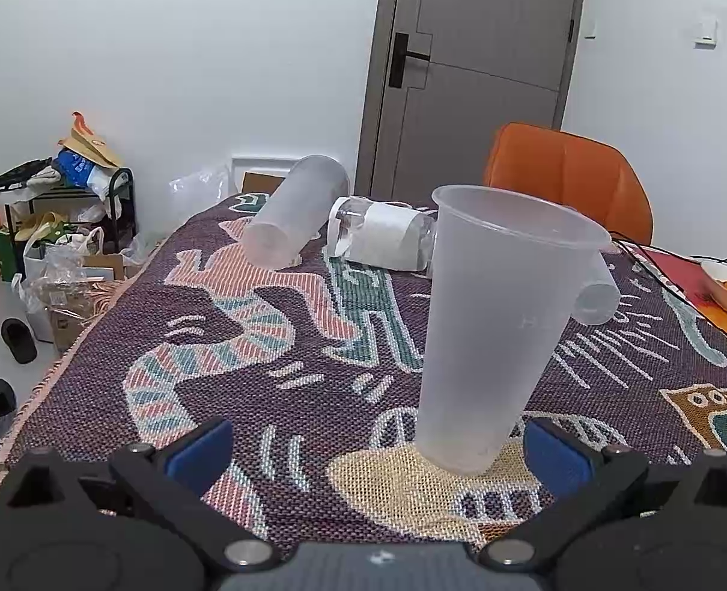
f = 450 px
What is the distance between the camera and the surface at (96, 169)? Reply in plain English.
It's roughly 1.50 metres from the lens.

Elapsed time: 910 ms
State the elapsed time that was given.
910 ms

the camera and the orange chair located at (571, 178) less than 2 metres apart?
Yep

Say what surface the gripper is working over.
It is working over a surface covered with a colorful woven cloth.

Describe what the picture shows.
A gripper with blue pads faces an upright frosted plastic cup, with more clear and frosted containers lying on their sides behind it, an orange chair and a grey door in the background.

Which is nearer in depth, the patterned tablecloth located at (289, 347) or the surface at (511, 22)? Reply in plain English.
The closer one is the patterned tablecloth located at (289, 347).

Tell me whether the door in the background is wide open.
No, it's closed.

